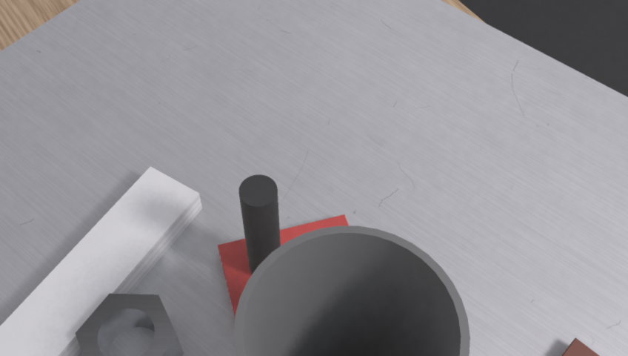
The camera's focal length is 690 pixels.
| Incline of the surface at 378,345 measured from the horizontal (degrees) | 83 |
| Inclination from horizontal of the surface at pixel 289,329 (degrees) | 83 |
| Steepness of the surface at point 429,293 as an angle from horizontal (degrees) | 83 |
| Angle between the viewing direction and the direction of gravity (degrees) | 35 |
